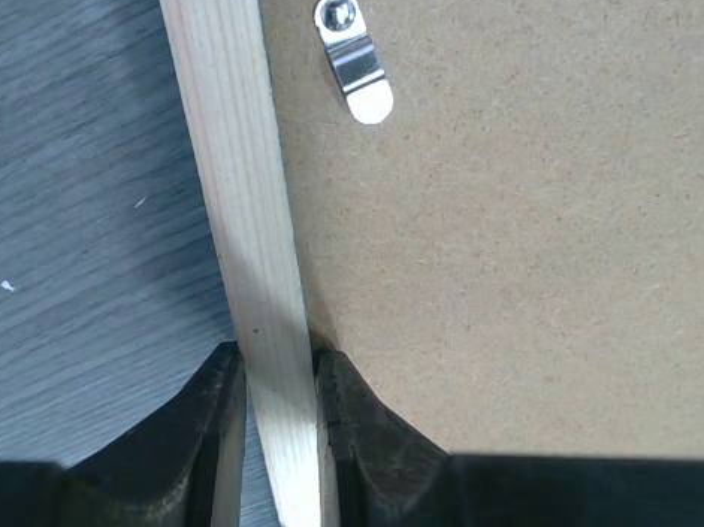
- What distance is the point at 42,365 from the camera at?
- 147 mm
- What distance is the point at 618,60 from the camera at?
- 128 mm
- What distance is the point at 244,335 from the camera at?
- 138 mm
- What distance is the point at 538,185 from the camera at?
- 139 mm
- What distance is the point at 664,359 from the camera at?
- 173 mm
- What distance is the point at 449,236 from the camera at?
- 142 mm
